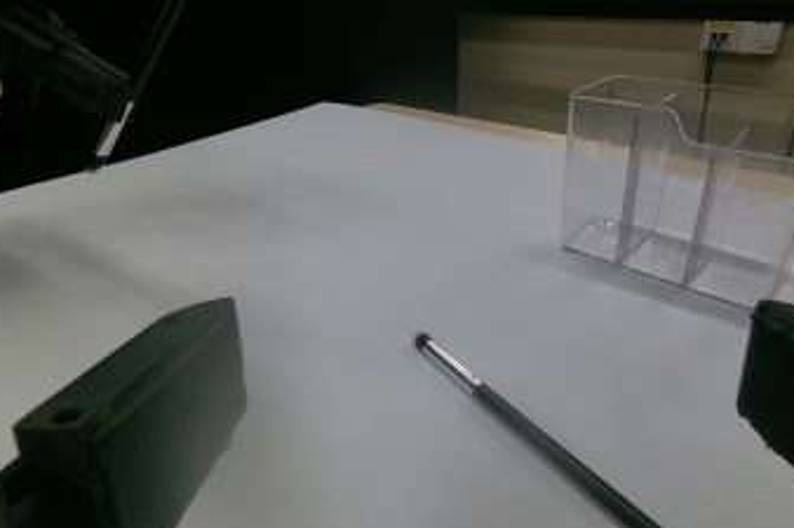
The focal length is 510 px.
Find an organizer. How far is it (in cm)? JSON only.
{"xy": [694, 158], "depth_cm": 25.8}
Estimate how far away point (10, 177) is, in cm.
72.8
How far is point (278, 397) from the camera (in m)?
0.242
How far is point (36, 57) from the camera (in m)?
0.273
